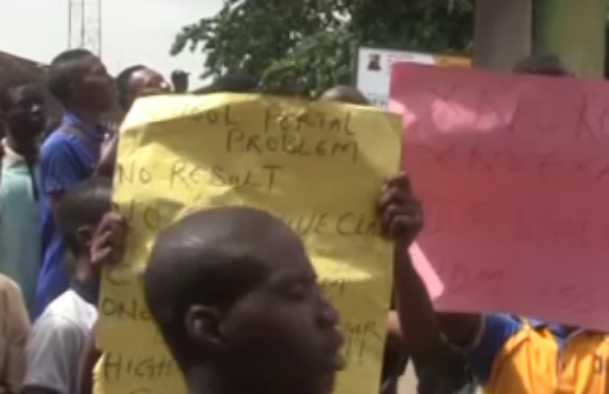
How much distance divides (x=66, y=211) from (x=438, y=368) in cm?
134

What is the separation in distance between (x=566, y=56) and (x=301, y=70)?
11.8m

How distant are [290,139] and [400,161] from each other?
0.28m

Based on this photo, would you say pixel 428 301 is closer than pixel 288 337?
No

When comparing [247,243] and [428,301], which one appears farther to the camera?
[428,301]

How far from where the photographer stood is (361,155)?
3.22 m

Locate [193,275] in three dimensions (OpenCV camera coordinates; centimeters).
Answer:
(-16, 11, 238)

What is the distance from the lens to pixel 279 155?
322 centimetres

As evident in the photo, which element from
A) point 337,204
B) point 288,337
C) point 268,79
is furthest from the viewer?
point 268,79

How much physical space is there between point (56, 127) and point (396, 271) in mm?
3234

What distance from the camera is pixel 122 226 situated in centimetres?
314

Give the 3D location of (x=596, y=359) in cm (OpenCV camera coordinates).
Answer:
(67, 37, 382)

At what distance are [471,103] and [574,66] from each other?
22.8 ft

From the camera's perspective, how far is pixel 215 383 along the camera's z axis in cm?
239

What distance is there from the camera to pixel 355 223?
3.21 m

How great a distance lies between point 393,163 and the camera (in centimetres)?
325

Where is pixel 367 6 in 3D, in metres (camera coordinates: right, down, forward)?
(0.81, -2.46, 21.56)

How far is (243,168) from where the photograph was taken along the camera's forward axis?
10.6ft

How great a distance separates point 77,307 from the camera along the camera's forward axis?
4445 millimetres

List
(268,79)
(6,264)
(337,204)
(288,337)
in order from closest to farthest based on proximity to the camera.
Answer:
1. (288,337)
2. (337,204)
3. (6,264)
4. (268,79)

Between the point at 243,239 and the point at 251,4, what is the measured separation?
21960 mm

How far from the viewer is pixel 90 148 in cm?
586

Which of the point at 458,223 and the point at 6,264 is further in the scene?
the point at 6,264
